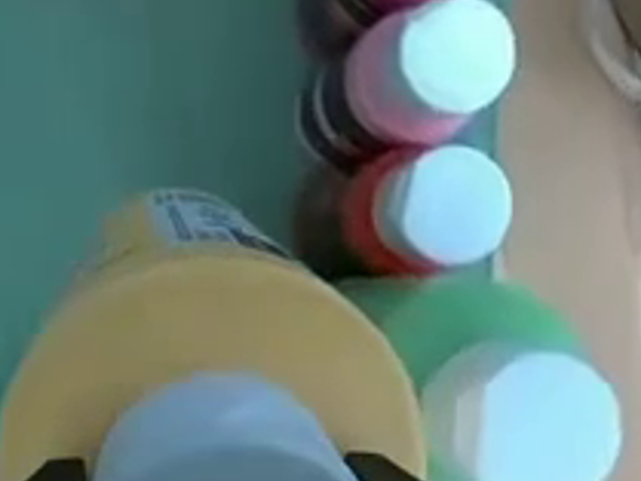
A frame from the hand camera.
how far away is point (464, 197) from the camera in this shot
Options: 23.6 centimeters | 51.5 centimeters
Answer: 23.6 centimeters
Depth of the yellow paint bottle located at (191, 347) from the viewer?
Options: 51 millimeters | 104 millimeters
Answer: 104 millimeters
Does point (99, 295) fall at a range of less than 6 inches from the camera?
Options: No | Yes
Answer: Yes
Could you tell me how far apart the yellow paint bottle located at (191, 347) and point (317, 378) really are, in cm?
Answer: 1.4 centimeters
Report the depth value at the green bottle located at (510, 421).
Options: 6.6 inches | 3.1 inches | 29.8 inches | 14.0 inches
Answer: 6.6 inches
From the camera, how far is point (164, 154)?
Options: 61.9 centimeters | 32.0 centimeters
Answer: 32.0 centimeters
